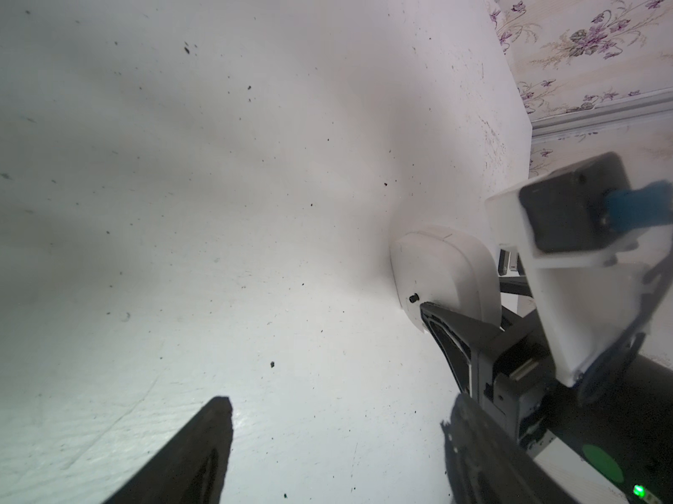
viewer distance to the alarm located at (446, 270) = 19.5 centimetres
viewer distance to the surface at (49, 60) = 10.8 centimetres
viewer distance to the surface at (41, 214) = 10.9 centimetres
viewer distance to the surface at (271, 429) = 18.5 centimetres
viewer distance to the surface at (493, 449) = 6.9 centimetres
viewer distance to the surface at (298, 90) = 18.6 centimetres
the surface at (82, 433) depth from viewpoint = 12.0 centimetres
